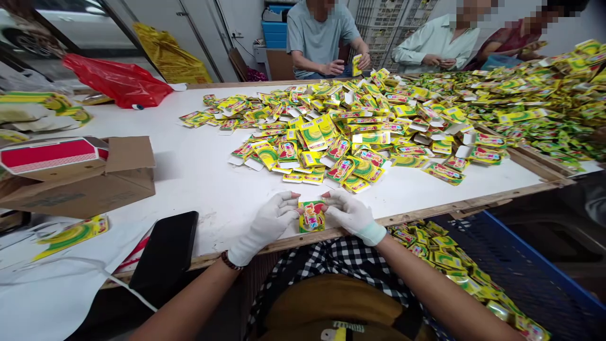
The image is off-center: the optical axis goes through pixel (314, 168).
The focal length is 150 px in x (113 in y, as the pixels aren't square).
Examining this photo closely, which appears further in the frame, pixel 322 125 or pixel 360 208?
pixel 322 125

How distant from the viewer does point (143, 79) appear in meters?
0.70

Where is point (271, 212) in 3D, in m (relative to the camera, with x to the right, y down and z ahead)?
(-0.079, 0.107, 0.279)

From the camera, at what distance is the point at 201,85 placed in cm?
91.3

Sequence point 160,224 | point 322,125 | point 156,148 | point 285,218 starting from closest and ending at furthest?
1. point 285,218
2. point 160,224
3. point 322,125
4. point 156,148

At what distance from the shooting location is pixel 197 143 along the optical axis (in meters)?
0.55

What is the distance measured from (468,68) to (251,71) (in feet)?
7.93

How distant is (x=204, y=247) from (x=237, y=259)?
0.14m

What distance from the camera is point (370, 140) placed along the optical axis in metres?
0.47

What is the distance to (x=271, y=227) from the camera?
253 millimetres

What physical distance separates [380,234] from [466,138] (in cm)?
55.6

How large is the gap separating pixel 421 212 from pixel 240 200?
17.55 inches

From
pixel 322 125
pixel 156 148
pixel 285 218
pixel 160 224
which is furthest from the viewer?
pixel 156 148

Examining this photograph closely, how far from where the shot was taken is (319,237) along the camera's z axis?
308mm

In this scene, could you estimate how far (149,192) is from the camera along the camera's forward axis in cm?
38.6

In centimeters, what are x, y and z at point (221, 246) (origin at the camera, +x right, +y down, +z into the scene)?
(-19.5, 21.5, 31.6)

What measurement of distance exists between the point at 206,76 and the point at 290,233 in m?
2.56

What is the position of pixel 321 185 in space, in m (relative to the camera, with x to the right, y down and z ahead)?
(0.022, 0.062, 0.427)

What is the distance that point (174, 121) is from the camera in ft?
2.17

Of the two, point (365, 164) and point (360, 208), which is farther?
point (365, 164)

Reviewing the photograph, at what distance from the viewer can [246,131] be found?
601mm

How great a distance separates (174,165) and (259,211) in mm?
410

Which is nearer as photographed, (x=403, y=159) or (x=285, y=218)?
(x=285, y=218)
